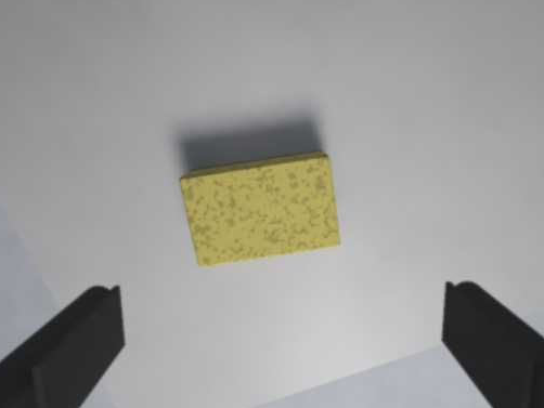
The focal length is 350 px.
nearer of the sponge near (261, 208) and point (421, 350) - The sponge near (261, 208).
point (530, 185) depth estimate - 27.3 cm.
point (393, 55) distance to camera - 24.9 cm.
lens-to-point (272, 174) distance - 24.3 cm.
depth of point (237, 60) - 25.2 cm.
